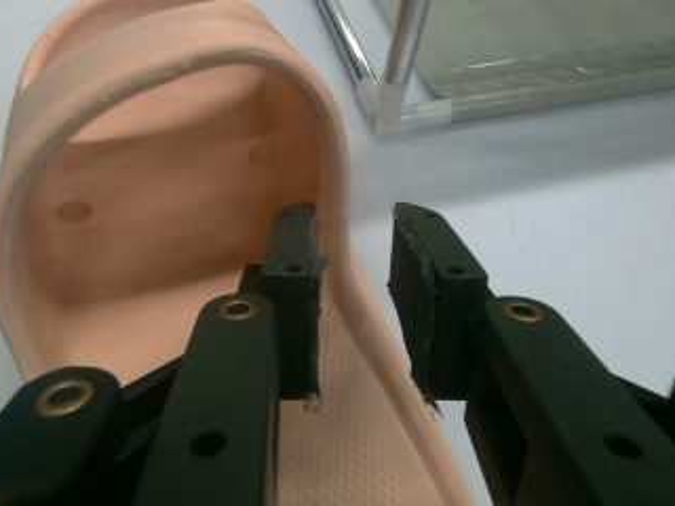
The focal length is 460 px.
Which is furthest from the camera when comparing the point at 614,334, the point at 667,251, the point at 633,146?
the point at 633,146

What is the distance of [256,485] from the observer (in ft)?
0.15

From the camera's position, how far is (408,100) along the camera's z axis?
0.21m

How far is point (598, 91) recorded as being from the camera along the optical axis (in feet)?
0.72

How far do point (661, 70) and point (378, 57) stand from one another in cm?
13.9

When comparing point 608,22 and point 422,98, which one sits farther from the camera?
point 608,22

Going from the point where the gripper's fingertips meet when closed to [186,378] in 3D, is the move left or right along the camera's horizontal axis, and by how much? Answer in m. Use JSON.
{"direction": "left", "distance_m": 0.022}

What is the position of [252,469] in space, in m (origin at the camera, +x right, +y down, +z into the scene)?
(-0.009, 0.023, 0.047)

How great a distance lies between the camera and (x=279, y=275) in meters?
0.08

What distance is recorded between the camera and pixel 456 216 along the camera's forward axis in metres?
0.18

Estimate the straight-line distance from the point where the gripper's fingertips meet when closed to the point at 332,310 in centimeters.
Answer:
4.1

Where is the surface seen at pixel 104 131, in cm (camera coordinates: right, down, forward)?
(-8.4, -4.4, 16.2)

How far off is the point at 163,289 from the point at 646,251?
0.18 metres

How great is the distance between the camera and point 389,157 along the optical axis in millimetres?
193

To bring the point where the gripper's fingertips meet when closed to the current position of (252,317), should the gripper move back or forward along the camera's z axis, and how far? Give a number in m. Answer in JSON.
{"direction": "back", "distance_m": 0.034}

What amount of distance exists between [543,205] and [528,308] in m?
0.12

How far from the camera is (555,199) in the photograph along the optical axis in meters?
0.19

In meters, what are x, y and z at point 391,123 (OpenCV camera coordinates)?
(0.023, -0.055, 0.194)

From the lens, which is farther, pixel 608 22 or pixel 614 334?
pixel 608 22

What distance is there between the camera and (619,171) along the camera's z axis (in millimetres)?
200

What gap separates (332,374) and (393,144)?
11.0 cm

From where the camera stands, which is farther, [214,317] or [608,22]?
[608,22]

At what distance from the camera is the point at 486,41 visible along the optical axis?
9.48 inches

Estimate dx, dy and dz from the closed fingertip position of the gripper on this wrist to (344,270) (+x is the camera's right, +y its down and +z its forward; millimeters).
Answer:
(0, 10, 37)

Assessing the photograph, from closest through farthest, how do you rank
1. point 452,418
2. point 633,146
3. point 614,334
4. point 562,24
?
point 452,418
point 614,334
point 633,146
point 562,24

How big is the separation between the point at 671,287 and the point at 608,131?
0.264 feet
